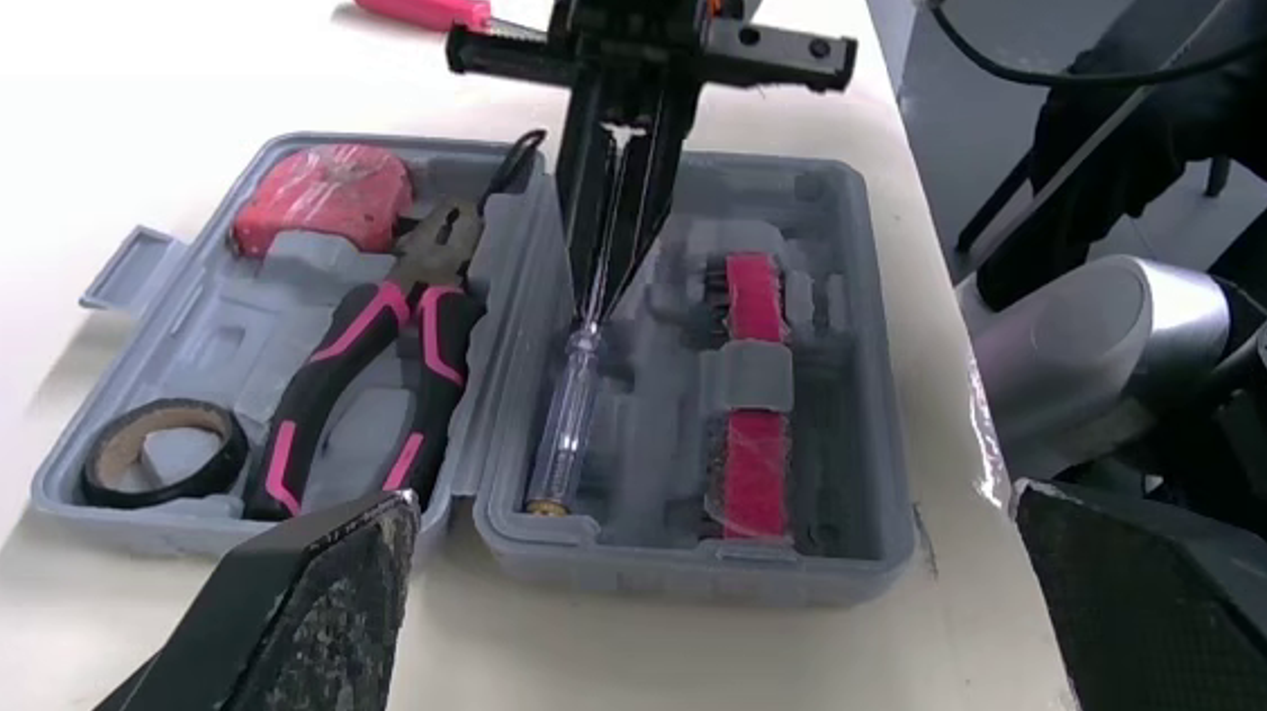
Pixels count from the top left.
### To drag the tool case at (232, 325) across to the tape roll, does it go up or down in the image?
down

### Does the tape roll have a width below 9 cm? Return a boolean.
true

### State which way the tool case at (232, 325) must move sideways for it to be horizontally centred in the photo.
right

